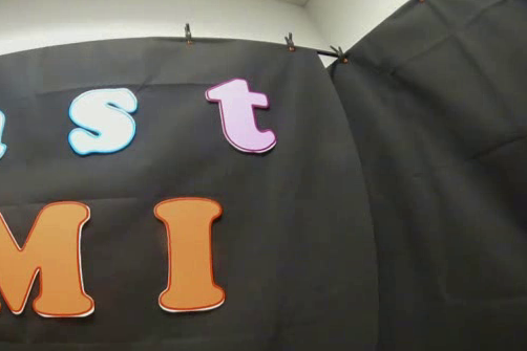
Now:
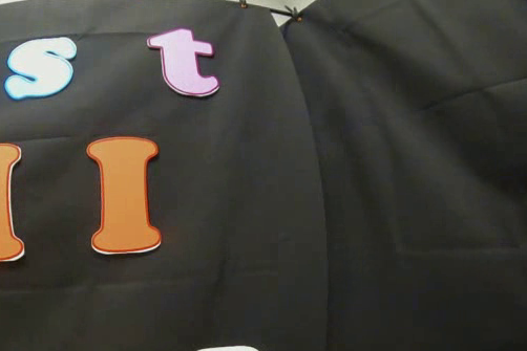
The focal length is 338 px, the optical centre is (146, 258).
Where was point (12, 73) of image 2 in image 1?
[74, 126]
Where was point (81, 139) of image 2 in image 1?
[148, 200]
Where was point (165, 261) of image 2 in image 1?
[227, 318]
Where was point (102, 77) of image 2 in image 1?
[164, 132]
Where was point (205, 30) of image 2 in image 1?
[258, 79]
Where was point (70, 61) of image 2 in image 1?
[132, 115]
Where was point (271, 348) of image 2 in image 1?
out of view
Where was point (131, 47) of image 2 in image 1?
[190, 100]
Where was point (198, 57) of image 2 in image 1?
[255, 109]
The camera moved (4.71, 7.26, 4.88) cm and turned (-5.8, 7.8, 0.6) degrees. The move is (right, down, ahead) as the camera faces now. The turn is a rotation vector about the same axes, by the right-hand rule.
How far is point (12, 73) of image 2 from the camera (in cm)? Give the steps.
In image 1: (74, 126)
Lens distortion: too large to triangulate
Depth by eye ≈ 73.0 cm
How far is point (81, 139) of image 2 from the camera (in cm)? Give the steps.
In image 1: (148, 200)
Lens distortion: too large to triangulate
Depth by eye ≈ 75.7 cm
